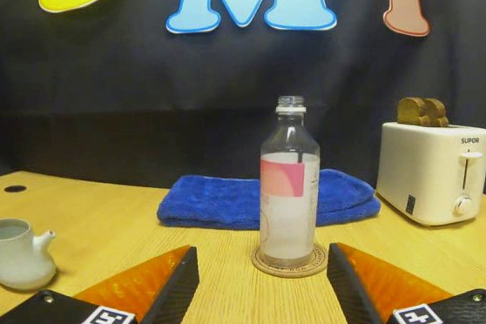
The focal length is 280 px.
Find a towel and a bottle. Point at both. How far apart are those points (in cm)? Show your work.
Towel: at (207, 201), depth ≈ 40.9 cm
Bottle: at (288, 151), depth ≈ 25.1 cm
Offset in the image plane ≈ 14.8 cm
Depth offset = 40.9 - 25.1 = 15.8 cm
Straight-line distance = √(offset in the image plane² + depth offset²) = √(14.8² + 15.8²) = 21.6 cm
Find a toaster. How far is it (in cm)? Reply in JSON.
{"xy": [431, 156], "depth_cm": 33.1}
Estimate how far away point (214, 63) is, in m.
0.536
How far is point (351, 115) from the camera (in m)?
0.569
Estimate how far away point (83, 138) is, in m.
0.533
